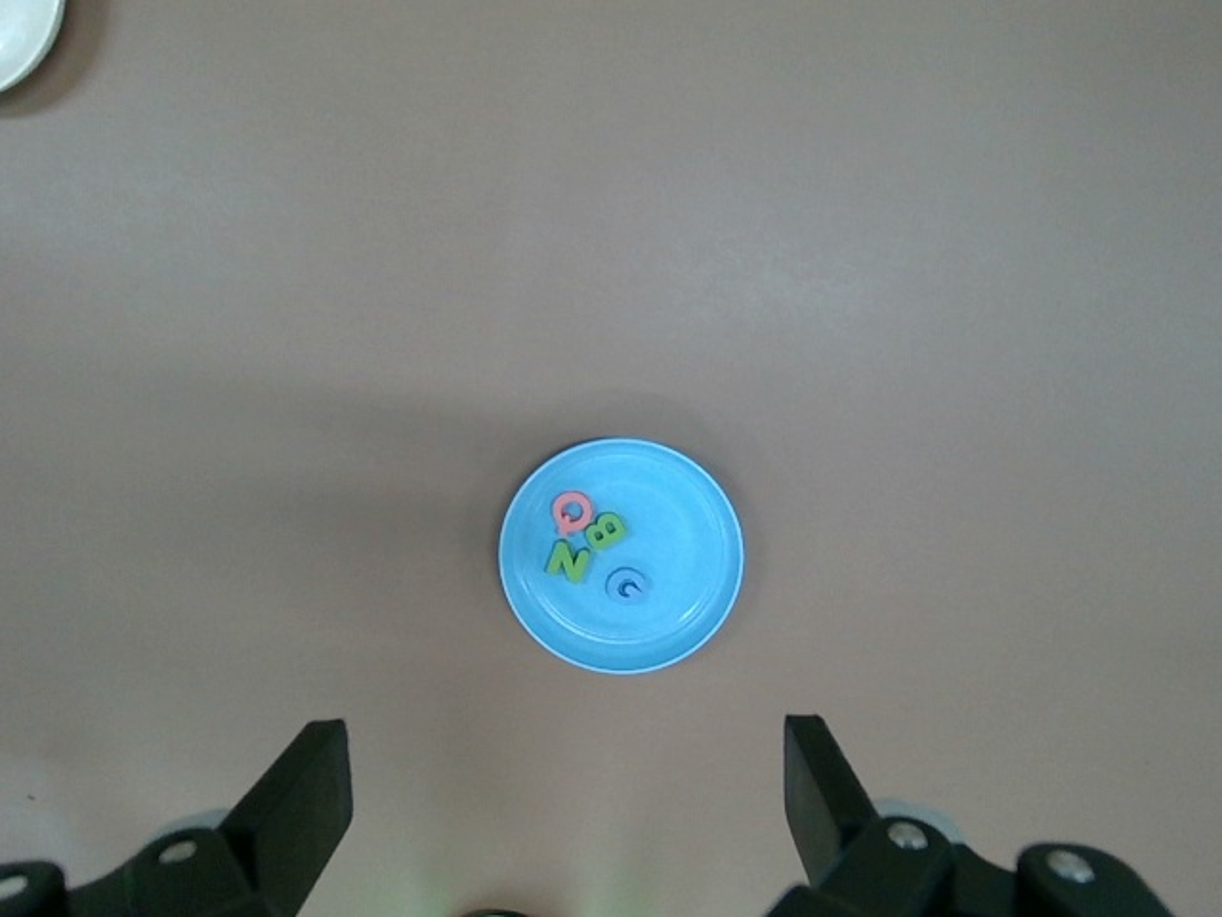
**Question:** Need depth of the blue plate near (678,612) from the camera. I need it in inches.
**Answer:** ~24 inches.

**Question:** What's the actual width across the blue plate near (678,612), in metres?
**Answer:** ~0.20 metres.

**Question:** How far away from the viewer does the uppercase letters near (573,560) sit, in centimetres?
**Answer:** ~61 centimetres.

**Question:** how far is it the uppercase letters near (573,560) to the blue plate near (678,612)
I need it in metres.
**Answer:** ~0.10 metres.

